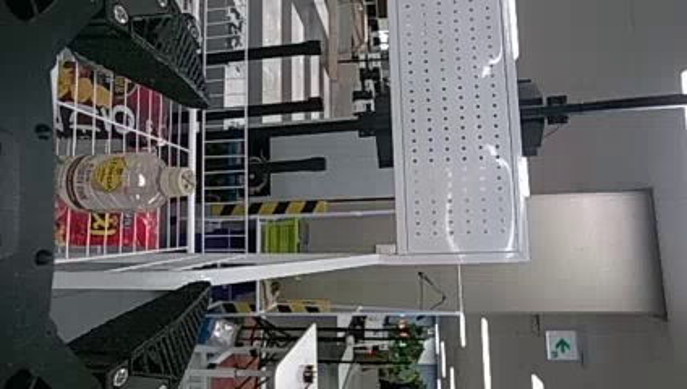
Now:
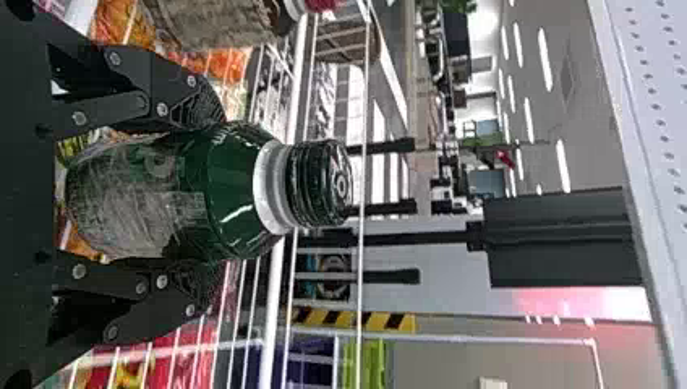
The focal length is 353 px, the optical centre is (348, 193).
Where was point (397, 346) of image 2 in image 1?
[312, 225]
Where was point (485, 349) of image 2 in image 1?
[381, 222]
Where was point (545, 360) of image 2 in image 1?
hidden
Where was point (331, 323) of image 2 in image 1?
[254, 213]
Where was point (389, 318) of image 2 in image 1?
[305, 205]
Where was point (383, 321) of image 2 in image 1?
[299, 208]
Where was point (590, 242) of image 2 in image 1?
hidden
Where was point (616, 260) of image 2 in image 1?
hidden
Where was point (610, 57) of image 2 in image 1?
out of view
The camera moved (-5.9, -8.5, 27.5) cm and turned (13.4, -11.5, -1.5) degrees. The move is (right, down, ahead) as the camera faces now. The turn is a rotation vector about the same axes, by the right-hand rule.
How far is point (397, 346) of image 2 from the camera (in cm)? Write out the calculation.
Match in image 1: (312, 225)
Lens distortion: small
Corrected for the turn = (312, 225) rotated by (-13.4, 11.5, 1.5) degrees = (381, 312)
Parallax in y = 312 - 346 = -34 px
Pixels from centre = 312 - 193 = 119 px
Depth = (focal length × move down - pixels from centre × move ahead) / parallax = (353 × (-8.5) - 119 × 27.5) / (-34) = (-3000.5 - 3272.5) / (-34) = -6273 / (-34) = 184.5 cm
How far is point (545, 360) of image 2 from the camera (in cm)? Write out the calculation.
Match in image 1: hidden, so can't triangulate
Depth by eye ≈ 162.4 cm
